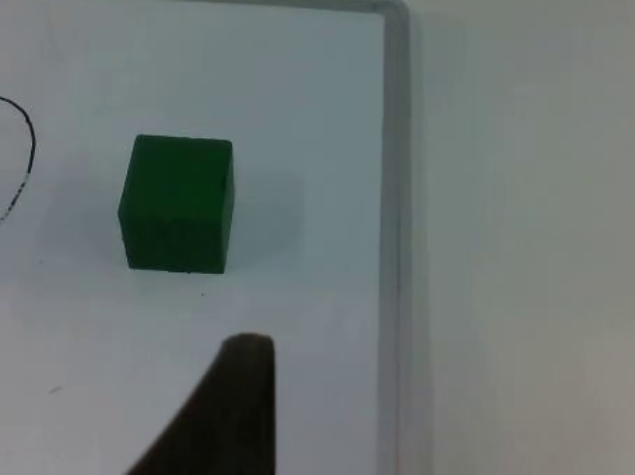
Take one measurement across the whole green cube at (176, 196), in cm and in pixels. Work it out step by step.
Real size ≈ 6.8 cm
Opposite edges: (171, 271), (181, 138)
Size in pixels = sqrt((181 - 171)^2 + (271 - 138)^2) = 133 px
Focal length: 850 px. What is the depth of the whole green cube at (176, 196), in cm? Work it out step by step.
Distance from the camera = focal length * real size / size in pixels = 850 * 6.8 / 133 = 43.5 cm
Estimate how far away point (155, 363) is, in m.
0.40
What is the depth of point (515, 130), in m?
0.51
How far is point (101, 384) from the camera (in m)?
0.39
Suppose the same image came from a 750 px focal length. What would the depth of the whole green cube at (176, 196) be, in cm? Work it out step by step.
Distance from the camera = focal length * real size / size in pixels = 750 * 6.8 / 133 = 38.3 cm
